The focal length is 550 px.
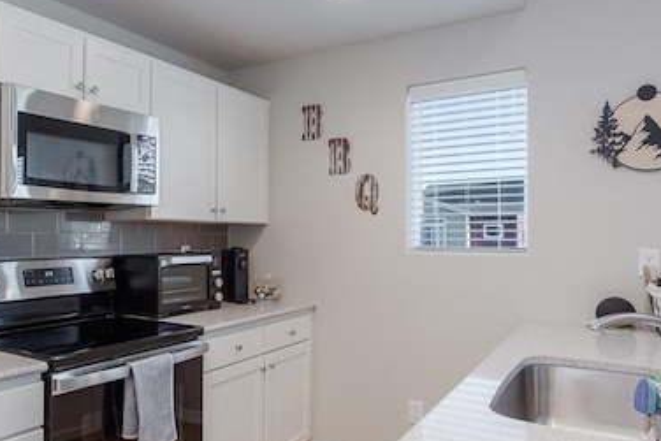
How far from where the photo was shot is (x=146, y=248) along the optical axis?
2866 mm

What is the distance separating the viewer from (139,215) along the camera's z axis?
2453 millimetres

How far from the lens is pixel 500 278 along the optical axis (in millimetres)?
2706

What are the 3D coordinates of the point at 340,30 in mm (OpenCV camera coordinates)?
(35, -956, 2851)

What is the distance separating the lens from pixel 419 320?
9.41 ft

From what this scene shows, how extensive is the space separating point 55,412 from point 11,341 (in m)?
0.42

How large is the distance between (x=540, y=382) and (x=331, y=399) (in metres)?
1.52

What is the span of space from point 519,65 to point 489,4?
31cm

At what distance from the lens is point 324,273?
3126 mm

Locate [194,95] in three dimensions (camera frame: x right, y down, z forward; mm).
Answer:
(-689, -624, 2719)

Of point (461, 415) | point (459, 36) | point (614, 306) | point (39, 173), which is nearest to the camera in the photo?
point (461, 415)

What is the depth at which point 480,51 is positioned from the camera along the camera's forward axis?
109 inches

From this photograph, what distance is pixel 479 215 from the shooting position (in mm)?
2820

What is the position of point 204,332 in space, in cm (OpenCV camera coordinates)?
(-54, 48, 229)

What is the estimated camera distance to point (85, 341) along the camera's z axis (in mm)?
1896

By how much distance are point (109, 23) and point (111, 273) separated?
1237mm

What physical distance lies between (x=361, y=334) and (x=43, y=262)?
166 cm

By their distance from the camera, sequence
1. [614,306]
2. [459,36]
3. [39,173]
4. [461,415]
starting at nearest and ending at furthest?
[461,415] → [39,173] → [614,306] → [459,36]

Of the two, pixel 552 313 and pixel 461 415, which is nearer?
pixel 461 415

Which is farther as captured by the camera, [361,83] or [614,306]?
[361,83]

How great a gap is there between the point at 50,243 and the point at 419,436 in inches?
74.1

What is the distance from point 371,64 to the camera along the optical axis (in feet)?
9.94
